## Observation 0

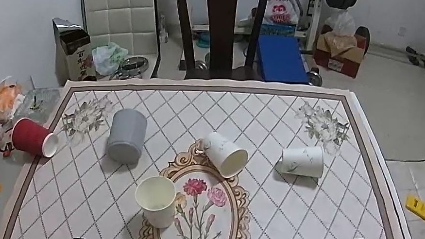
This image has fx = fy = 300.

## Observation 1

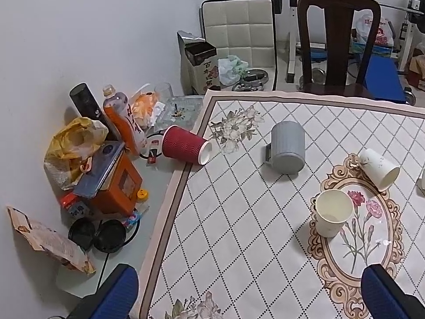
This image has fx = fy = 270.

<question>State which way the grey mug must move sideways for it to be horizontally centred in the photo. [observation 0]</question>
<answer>Right</answer>
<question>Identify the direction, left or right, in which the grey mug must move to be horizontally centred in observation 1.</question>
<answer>Left</answer>
